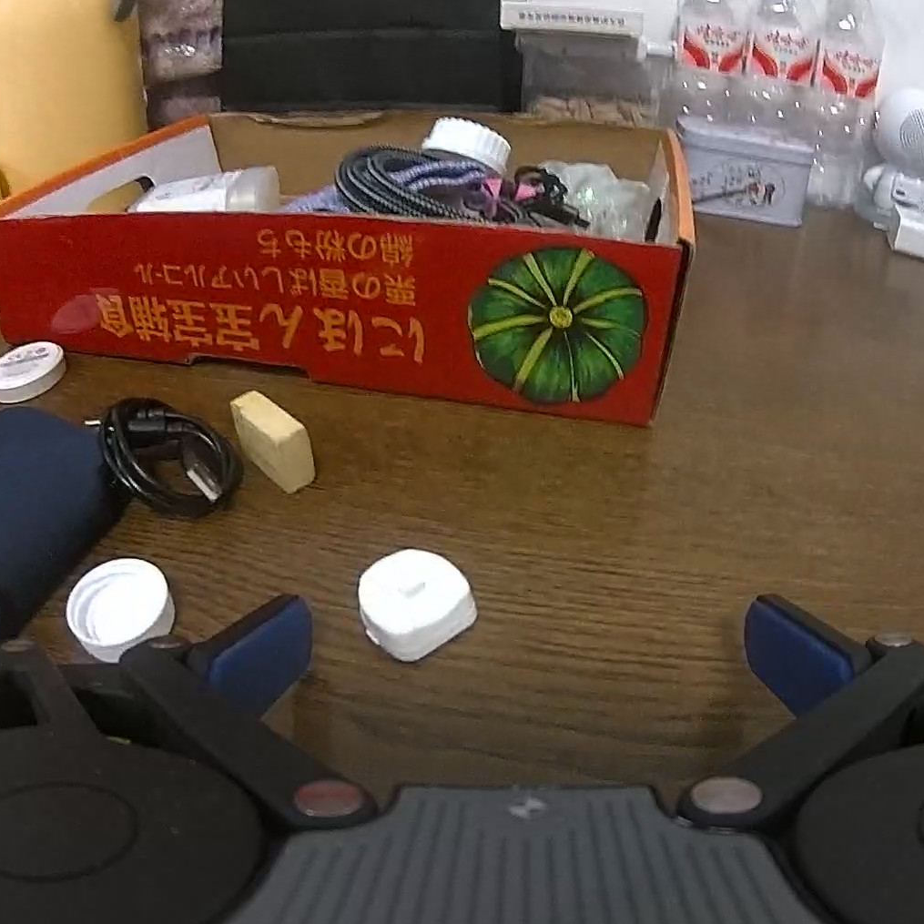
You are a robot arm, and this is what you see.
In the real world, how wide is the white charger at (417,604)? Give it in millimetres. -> around 27 millimetres
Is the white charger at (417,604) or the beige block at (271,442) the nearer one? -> the white charger
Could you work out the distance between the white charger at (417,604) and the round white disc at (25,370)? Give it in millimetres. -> around 222 millimetres
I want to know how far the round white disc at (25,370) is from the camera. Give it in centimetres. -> around 24 centimetres
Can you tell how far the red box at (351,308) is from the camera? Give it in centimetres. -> around 23 centimetres
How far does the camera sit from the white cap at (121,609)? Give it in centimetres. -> around 15 centimetres
